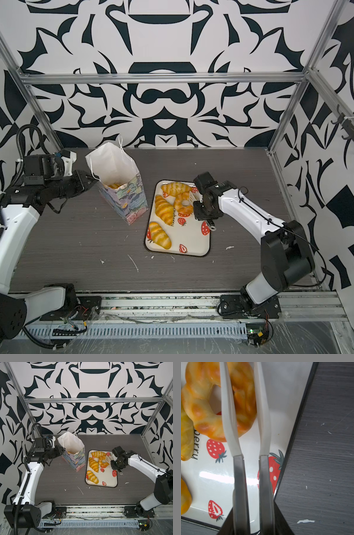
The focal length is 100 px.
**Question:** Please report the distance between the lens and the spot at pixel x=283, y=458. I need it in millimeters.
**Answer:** Its depth is about 166 millimetres.

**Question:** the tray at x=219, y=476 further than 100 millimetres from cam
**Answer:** yes

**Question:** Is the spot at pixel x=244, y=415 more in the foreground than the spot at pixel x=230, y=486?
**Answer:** yes

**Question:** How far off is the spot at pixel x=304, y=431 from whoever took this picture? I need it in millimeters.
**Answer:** It's roughly 171 millimetres from the lens.

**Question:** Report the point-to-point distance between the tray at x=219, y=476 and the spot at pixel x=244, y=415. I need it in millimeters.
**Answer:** The distance is about 124 millimetres.

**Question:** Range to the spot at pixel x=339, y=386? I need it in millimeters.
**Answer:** I'd say 161 millimetres.

